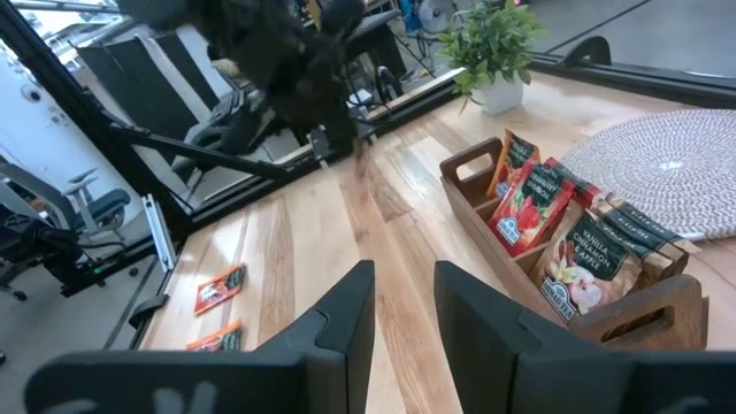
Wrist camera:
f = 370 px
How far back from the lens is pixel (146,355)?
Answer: Approx. 3.6 cm.
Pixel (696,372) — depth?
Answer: Approx. 3.6 cm.
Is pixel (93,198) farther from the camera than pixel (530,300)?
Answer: Yes.
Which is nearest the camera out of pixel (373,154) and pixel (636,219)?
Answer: Pixel (636,219).
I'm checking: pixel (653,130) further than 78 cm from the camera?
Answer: No.
